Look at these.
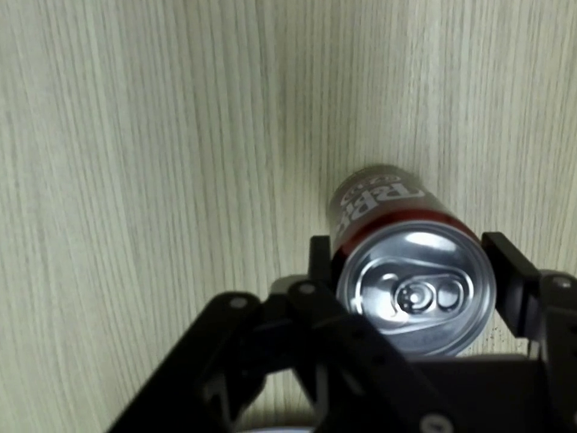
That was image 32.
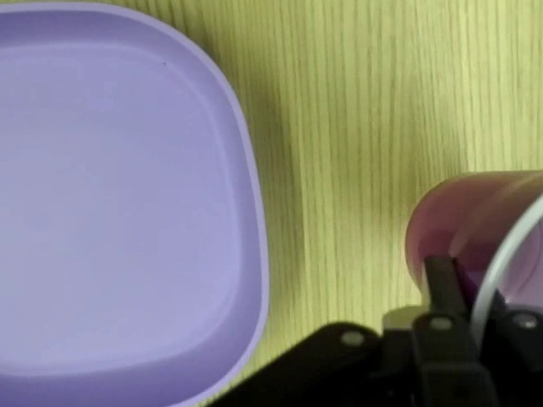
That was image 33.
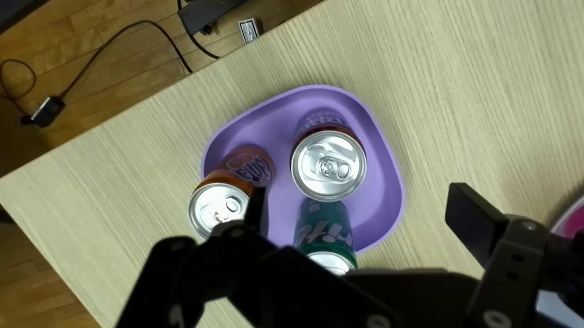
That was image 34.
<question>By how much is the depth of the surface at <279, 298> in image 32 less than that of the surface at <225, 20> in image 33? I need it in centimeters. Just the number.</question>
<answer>15.3</answer>
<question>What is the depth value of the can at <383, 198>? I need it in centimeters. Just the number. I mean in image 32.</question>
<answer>17.1</answer>
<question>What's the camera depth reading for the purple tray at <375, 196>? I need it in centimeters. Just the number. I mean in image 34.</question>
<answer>35.8</answer>
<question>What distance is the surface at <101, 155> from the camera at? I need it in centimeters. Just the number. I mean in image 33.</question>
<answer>29.0</answer>
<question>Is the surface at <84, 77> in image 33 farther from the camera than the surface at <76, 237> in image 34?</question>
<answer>no</answer>
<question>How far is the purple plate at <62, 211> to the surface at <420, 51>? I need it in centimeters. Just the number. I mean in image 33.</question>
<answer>18.0</answer>
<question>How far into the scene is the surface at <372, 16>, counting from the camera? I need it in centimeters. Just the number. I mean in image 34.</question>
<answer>30.6</answer>
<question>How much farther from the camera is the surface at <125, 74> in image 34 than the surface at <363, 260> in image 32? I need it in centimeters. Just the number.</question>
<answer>93.6</answer>
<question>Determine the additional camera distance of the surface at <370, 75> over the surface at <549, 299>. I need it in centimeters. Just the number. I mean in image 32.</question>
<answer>11.9</answer>
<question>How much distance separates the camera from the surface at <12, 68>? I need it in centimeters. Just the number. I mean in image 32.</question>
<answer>23.9</answer>
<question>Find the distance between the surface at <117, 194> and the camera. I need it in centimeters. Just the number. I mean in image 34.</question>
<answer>37.7</answer>
